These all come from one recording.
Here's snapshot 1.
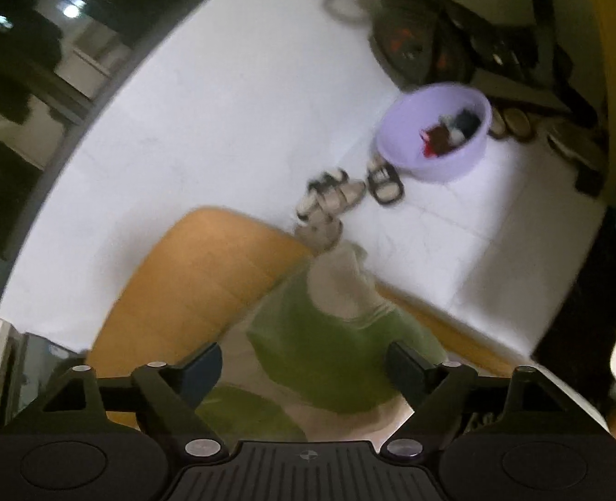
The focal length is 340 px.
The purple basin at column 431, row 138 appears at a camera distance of one hundred twenty centimetres.
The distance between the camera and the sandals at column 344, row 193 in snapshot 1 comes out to one hundred twenty-eight centimetres.
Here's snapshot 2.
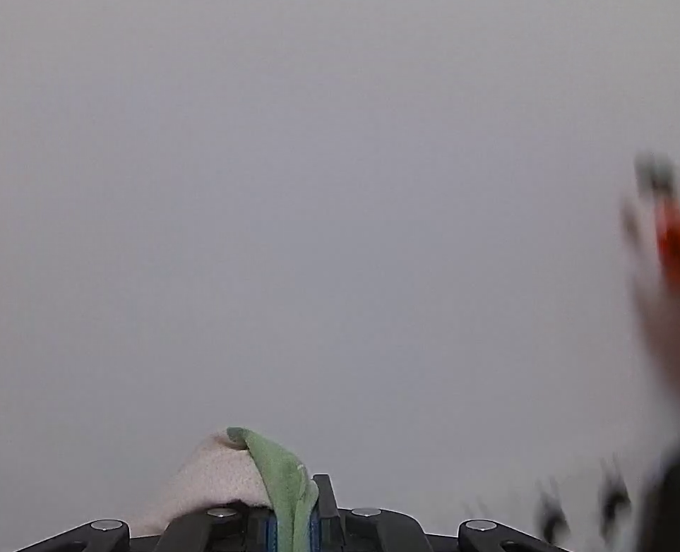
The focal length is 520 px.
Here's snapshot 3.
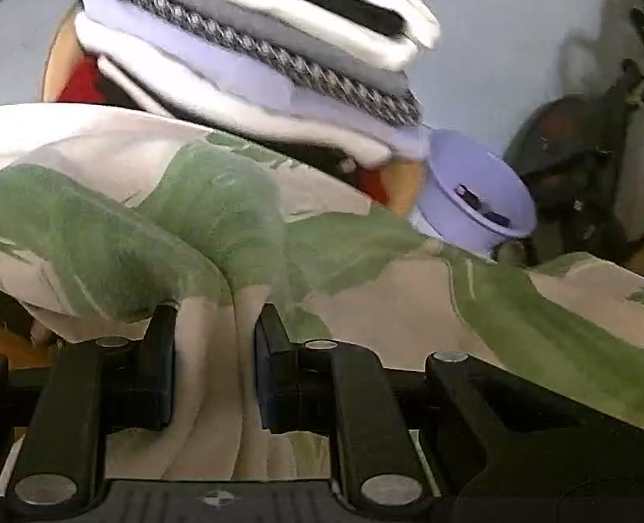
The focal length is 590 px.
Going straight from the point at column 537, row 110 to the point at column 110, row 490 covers two hundred twenty-five centimetres.
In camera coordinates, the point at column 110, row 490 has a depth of six centimetres.
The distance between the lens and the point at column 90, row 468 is six centimetres.
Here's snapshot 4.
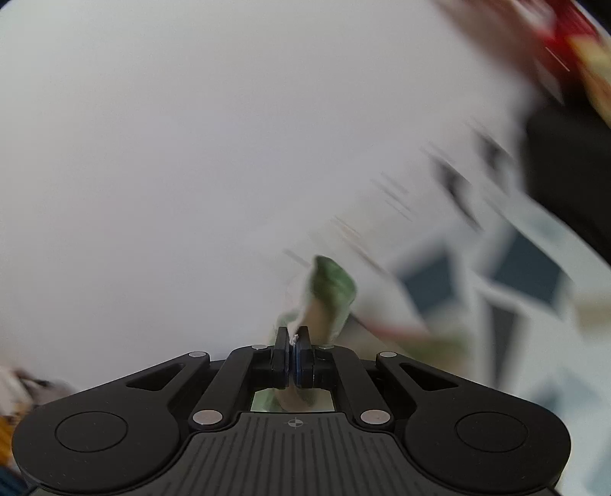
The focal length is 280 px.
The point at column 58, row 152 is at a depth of thirty-three centimetres.
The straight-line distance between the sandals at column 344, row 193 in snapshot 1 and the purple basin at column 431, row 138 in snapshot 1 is forty centimetres.
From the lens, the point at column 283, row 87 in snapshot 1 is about one hundred eighteen centimetres away.
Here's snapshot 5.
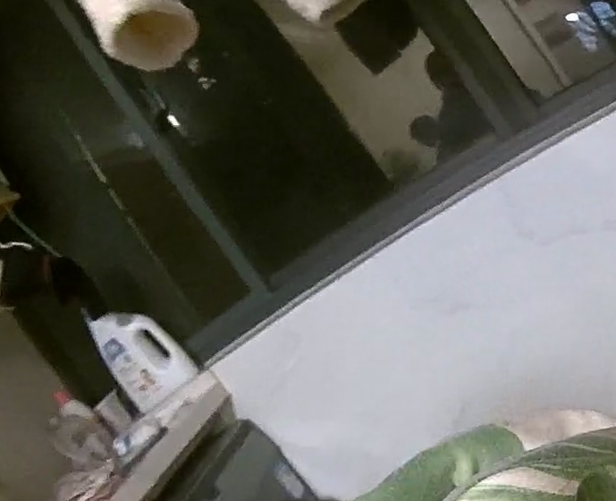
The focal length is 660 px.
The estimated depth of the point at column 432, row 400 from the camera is one hundred thirty-four centimetres.
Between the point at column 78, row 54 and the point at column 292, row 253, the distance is seventy-eight centimetres.
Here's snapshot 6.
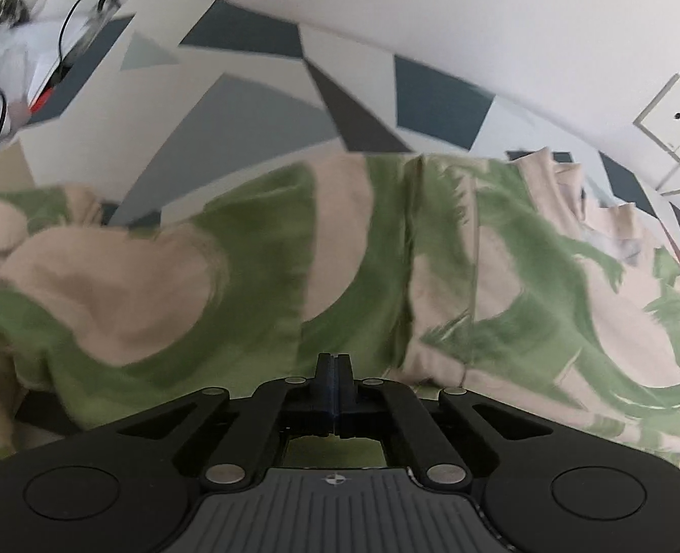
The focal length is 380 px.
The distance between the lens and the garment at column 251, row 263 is sixteen centimetres.
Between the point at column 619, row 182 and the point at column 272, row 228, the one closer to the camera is the point at column 272, row 228.
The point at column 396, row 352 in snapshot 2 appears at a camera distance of forty-nine centimetres.
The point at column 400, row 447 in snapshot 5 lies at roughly one hundred thirty-nine centimetres from the camera.
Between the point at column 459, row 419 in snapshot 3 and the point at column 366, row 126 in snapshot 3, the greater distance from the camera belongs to the point at column 366, row 126 in snapshot 3.
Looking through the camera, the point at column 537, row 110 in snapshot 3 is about two hundred eight centimetres away.
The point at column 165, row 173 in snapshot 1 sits one hundred nine centimetres from the camera.
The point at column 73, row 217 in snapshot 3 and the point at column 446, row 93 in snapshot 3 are two hundred nine centimetres apart.
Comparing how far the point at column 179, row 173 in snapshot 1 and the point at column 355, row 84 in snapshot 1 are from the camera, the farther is the point at column 355, row 84 in snapshot 1.
